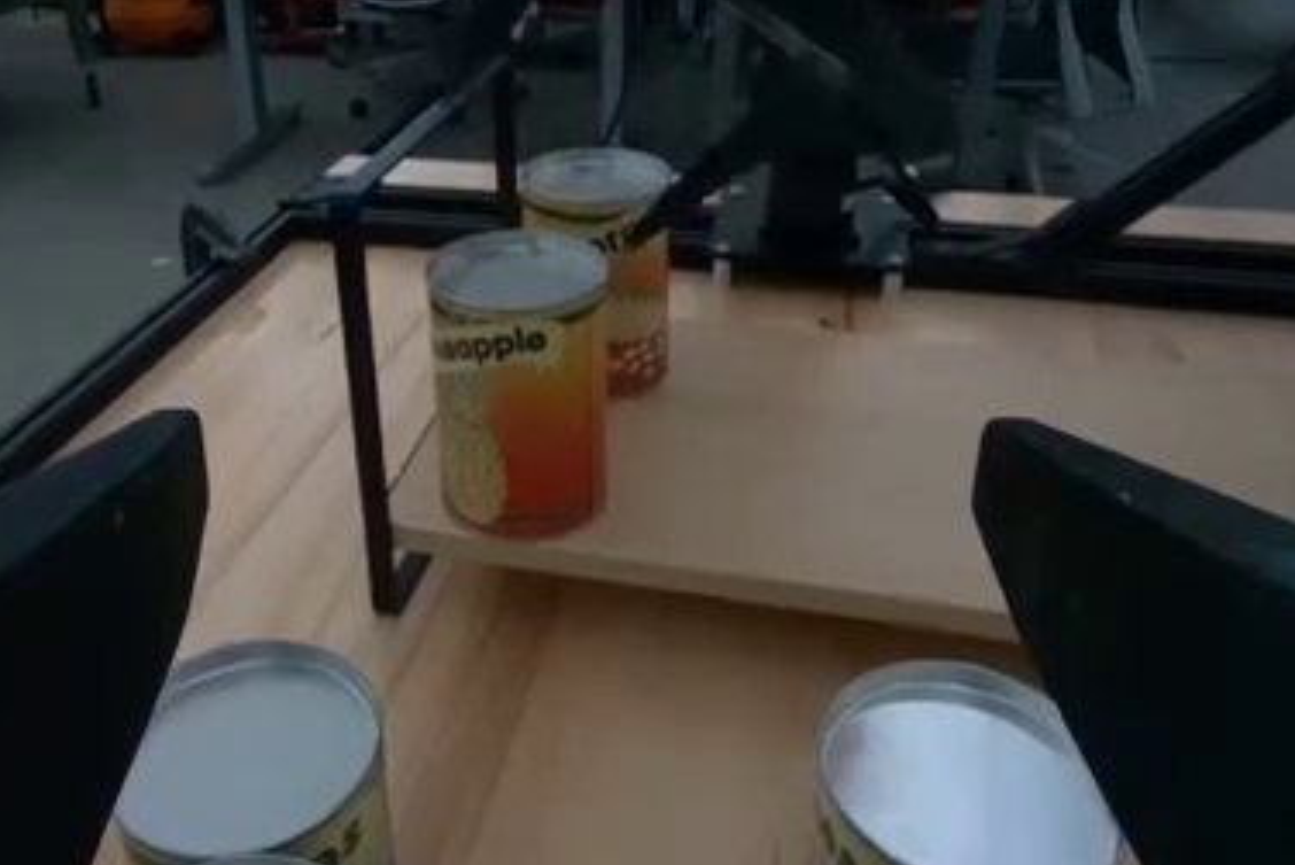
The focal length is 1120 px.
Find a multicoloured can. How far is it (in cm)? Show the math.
Location: (514, 284)
Endpoints: (518, 232), (518, 535)
Size in pixels = 535 − 232 = 303 px
True size ≈ 11.6 cm
Distance from the camera = focal length × true size ÷ size in pixels = 1120 × 11.6 ÷ 303 = 42.9 cm
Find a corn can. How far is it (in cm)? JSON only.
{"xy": [260, 759], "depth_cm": 27.2}
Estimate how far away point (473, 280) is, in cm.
40.7
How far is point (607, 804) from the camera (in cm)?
36.8
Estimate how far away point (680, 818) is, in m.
0.362
